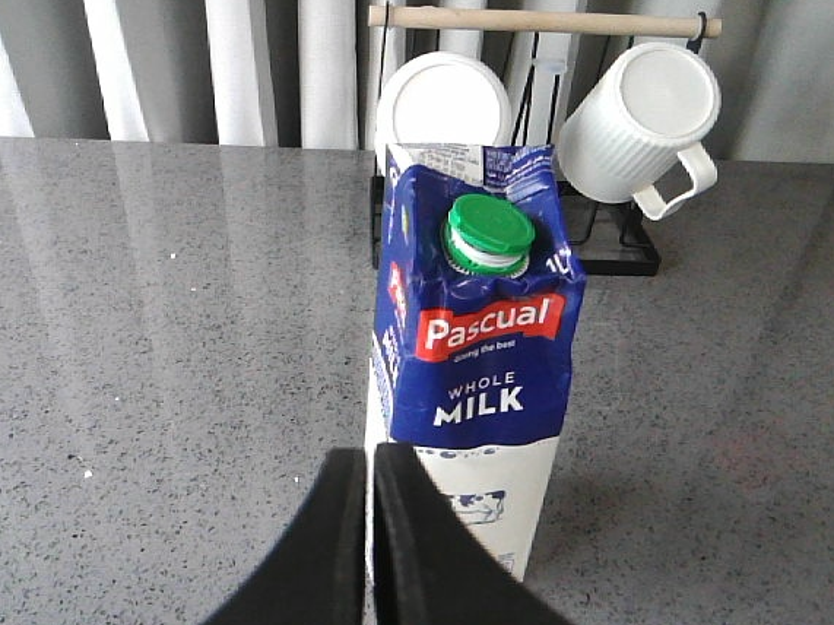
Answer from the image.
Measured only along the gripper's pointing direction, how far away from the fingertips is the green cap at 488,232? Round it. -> 13 centimeters
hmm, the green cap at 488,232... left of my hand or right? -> right
